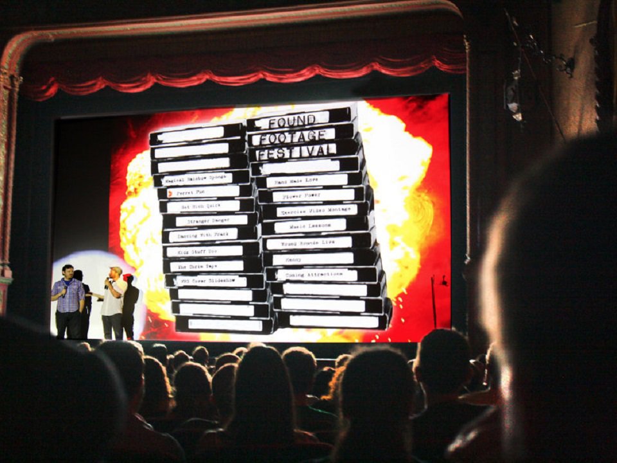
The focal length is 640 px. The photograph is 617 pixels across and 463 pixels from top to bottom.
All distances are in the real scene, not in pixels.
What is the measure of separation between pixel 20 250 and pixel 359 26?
409cm

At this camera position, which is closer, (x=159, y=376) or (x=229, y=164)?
(x=159, y=376)

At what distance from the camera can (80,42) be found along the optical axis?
6.67 metres

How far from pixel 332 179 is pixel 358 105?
2.63 ft

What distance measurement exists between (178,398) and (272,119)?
4394mm

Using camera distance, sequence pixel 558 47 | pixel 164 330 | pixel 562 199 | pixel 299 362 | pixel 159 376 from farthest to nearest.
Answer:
pixel 164 330 → pixel 558 47 → pixel 299 362 → pixel 159 376 → pixel 562 199

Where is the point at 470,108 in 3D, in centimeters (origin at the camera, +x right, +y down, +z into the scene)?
(145, -110, 571)

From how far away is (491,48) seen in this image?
5.67 meters

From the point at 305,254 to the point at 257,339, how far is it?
927mm

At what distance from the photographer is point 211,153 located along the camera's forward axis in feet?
20.7

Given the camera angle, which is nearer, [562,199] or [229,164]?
[562,199]

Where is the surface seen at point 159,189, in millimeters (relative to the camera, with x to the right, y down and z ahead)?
(-1493, -422, 6430)

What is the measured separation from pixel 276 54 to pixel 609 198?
6249 mm

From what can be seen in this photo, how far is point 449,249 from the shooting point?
584cm

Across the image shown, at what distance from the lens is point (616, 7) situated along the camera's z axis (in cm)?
347

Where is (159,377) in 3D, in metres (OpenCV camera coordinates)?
(-0.48, 0.47, 2.05)

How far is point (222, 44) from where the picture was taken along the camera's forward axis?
643cm

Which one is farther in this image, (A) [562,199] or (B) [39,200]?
(B) [39,200]

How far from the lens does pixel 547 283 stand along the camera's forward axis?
279 mm

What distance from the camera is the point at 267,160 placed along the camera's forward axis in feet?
20.2

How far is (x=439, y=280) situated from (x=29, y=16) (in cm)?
484

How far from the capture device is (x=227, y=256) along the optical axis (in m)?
6.20

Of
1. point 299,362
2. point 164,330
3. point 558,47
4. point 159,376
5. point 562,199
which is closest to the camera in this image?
point 562,199
